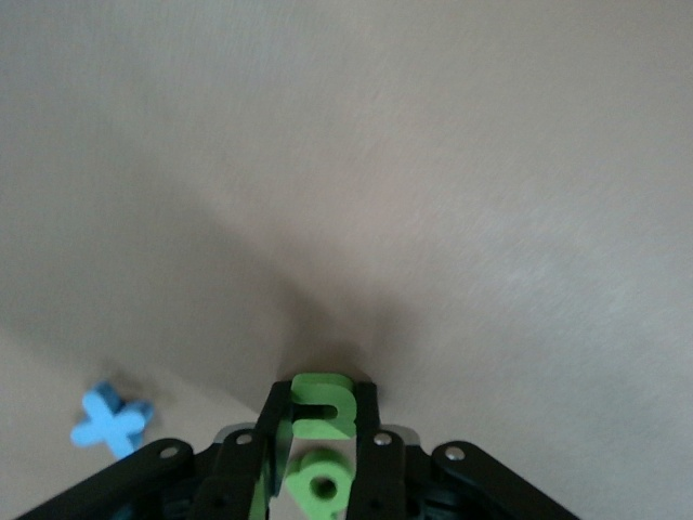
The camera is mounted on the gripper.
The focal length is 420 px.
- When you look at this picture and think about how far things are from the camera, which would you say is nearer, point (x=96, y=469) or point (x=113, y=197)?
A: point (x=96, y=469) B: point (x=113, y=197)
- B
- Which is farther away in this picture, point (x=522, y=502) or point (x=335, y=455)?
A: point (x=522, y=502) B: point (x=335, y=455)
- B
- What distance is point (x=514, y=40) from the camera at?
A: 2.3 inches B: 5.0 inches
- B
- Say the depth of point (x=637, y=482).
A: 6.6 inches B: 16.4 inches C: 10.4 inches D: 25.9 inches
- A
- Estimate how far from the lens point (x=27, y=366) is.
A: 6.2 inches B: 2.2 inches C: 3.7 inches
- A
